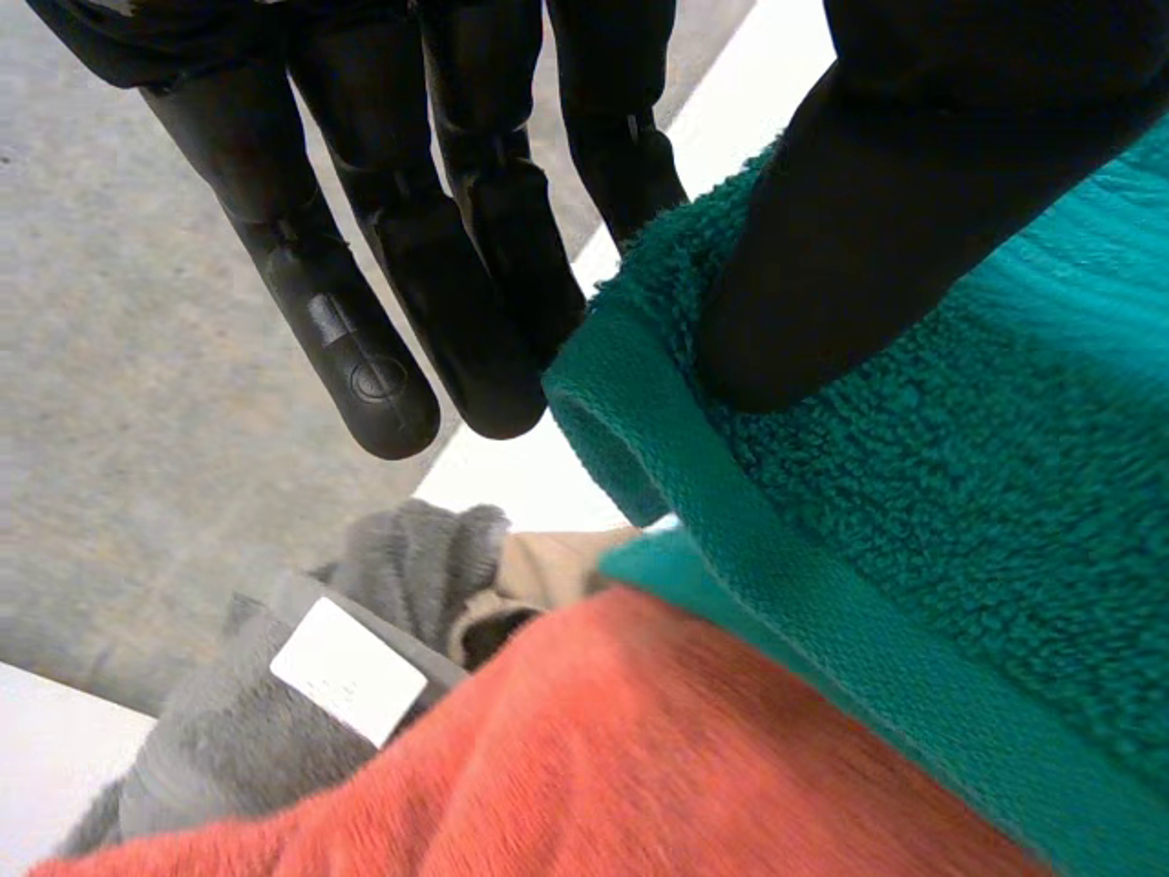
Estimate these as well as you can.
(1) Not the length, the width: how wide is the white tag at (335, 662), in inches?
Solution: 1.1 inches
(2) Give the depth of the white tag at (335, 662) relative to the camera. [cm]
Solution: 23.4 centimeters
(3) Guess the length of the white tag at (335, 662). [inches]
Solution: 1.8 inches
